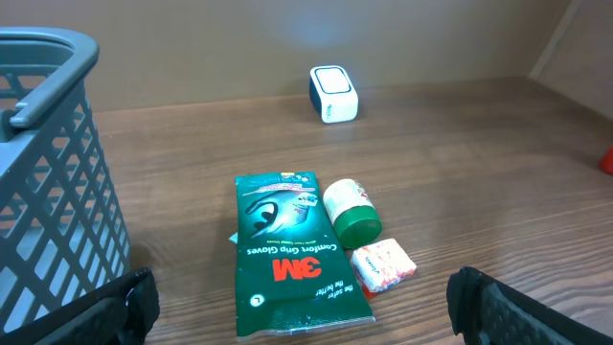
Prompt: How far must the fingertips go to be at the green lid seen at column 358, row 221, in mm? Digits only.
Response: 330

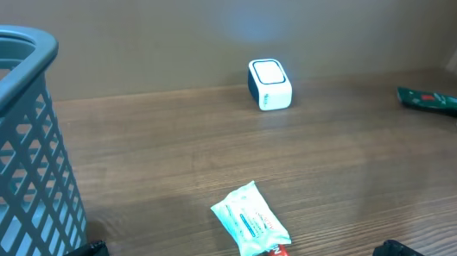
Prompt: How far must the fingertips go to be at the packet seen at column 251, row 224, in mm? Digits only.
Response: 317

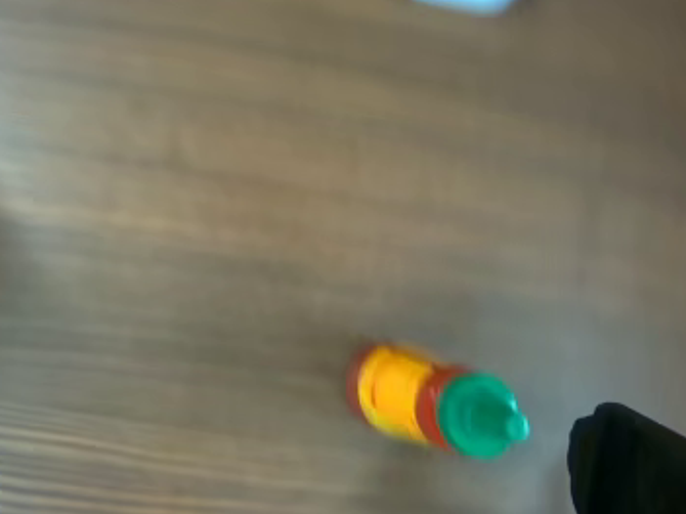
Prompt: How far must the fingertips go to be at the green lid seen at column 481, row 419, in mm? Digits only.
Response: 241

